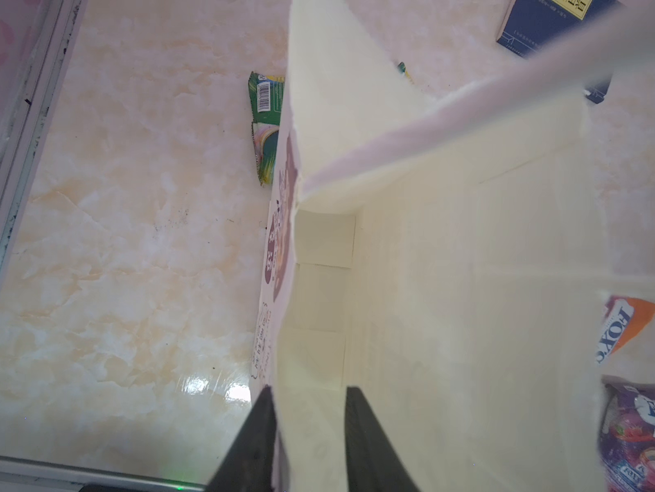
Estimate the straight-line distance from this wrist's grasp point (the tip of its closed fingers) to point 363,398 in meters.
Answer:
0.022

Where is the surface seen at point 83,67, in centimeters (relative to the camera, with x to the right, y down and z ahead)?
(-29.0, -19.8, 30.6)

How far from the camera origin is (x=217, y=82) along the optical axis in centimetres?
33.6

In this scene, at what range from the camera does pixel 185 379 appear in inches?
12.18

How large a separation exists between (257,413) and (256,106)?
329mm

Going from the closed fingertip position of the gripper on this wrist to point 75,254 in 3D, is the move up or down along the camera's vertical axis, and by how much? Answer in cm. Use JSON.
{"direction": "up", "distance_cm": 4.1}

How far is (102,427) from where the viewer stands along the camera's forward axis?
0.949 ft

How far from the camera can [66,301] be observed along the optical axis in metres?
0.289

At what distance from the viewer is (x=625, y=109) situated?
0.460 m

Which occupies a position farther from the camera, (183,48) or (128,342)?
(183,48)

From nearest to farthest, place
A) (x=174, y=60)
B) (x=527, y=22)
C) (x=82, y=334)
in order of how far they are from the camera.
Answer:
(x=82, y=334)
(x=174, y=60)
(x=527, y=22)

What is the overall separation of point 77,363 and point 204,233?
191mm

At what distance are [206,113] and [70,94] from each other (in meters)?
0.154

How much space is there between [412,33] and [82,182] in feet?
1.518

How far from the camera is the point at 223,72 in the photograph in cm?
33.8

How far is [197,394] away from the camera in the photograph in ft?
1.021

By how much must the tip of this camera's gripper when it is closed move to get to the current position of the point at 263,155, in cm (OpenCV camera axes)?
(-6.9, -15.0, 22.5)

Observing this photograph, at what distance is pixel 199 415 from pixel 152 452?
0.061 m

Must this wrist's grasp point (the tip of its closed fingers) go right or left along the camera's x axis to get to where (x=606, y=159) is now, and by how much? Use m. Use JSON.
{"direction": "right", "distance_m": 0.427}

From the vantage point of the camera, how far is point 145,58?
320mm

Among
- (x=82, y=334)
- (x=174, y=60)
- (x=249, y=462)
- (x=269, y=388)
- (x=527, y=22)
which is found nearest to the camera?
(x=249, y=462)

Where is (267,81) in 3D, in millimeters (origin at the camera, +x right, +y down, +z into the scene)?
(-74, -187, 331)

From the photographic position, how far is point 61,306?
0.288 metres

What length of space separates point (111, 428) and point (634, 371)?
2.323ft

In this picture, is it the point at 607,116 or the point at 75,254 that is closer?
the point at 75,254

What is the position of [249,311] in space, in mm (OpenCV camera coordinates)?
(-96, 74, 328)
